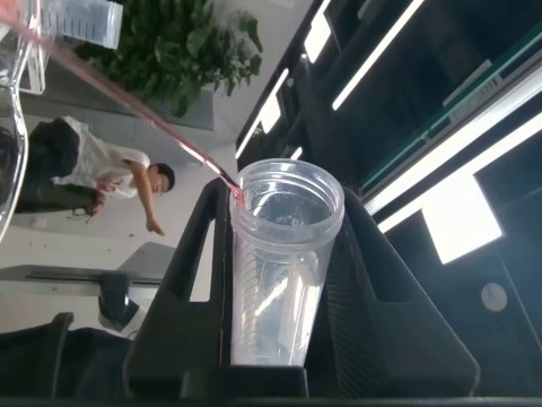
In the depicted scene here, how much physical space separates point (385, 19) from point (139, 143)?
2568 millimetres

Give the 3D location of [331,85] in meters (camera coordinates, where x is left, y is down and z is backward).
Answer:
(-0.692, -1.370, -4.319)

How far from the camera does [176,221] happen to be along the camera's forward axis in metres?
3.377

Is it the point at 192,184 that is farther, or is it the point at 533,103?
the point at 192,184

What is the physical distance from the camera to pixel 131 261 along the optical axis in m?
1.788

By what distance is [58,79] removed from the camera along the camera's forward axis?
2.872 metres

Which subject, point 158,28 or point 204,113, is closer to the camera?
point 158,28

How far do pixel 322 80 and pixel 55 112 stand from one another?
9.183ft

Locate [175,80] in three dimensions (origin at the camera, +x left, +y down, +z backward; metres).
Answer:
(0.758, -0.968, -2.858)

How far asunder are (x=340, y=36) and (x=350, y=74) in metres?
0.414

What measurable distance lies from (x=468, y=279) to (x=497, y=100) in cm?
141.2

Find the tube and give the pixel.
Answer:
[278, 271]

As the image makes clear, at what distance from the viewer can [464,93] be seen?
2.643 meters

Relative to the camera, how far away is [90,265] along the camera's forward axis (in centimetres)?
169.4

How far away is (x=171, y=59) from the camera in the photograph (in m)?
2.667

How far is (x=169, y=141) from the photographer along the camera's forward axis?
339.5 centimetres

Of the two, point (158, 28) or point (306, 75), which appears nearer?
point (158, 28)

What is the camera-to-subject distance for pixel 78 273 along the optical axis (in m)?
1.654
